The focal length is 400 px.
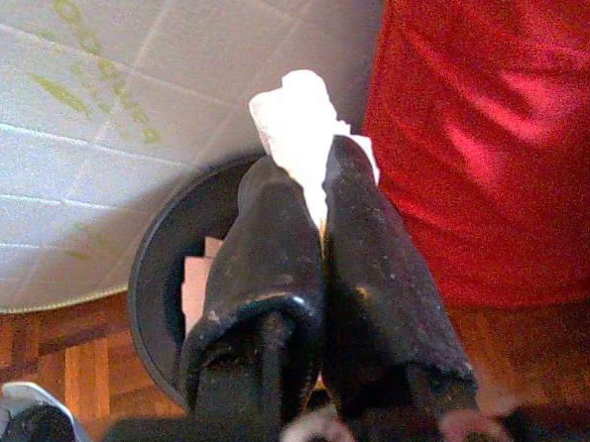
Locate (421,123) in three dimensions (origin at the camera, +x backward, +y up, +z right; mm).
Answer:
(-317, 78, 101)

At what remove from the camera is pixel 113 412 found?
0.624 m

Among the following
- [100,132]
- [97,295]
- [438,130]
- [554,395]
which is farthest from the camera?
[97,295]

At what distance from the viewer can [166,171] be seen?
0.471 metres

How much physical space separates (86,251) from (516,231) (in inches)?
21.58

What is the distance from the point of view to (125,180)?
469 mm

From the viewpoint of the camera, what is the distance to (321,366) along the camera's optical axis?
0.063 metres

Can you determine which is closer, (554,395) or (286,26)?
(286,26)

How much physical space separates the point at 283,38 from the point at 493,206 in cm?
24.9

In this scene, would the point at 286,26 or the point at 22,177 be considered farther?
the point at 22,177

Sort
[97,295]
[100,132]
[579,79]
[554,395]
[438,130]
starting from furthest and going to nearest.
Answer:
[97,295] → [554,395] → [100,132] → [438,130] → [579,79]

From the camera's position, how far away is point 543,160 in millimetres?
321

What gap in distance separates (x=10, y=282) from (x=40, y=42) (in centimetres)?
43.2

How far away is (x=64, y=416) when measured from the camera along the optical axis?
1.141 feet

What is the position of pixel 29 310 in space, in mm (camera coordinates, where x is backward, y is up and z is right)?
(-695, -154, -458)

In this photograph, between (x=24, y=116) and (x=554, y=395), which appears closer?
(x=24, y=116)

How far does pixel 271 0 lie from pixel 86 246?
1.379 feet

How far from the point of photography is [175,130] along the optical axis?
0.422 meters

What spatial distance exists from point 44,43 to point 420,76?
29.5cm

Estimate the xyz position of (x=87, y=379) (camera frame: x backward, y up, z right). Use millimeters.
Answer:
(-659, -257, -338)

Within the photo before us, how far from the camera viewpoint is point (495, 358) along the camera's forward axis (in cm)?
57.9

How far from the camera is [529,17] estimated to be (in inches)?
8.46

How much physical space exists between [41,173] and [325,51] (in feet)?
1.074
